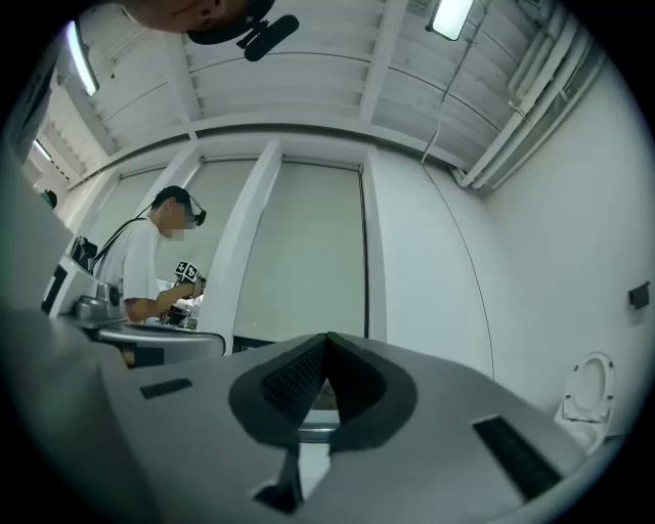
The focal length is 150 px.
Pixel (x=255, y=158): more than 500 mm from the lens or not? Yes.
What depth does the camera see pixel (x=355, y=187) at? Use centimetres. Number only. 120.9
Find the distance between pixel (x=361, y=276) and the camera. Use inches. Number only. 36.0
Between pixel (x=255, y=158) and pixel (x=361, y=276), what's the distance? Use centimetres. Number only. 136.0
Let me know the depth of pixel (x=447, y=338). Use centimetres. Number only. 63.8
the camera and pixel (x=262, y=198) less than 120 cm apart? Yes.
